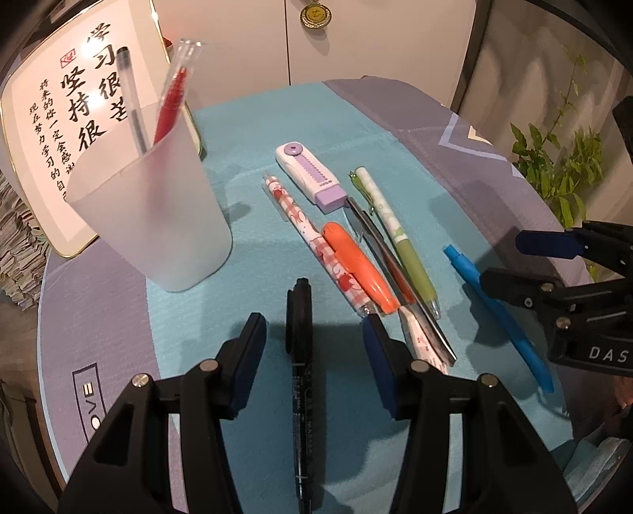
how far past pixel (394,315) is pixel (356,185), depth-wise
Report lengths in cm. -> 5 centimeters
Kindly provide the distance between pixel (364,397) and pixel (356,185). Report lengths in cm. -> 15 centimeters
When you look at this picture and think about how far things are from the camera, which would you say is nearer, pixel (472,182) or pixel (337,274)? -> Pixel (337,274)
Estimate the distance between the camera and pixel (306,170). Report lengths in cm. -> 17 centimeters
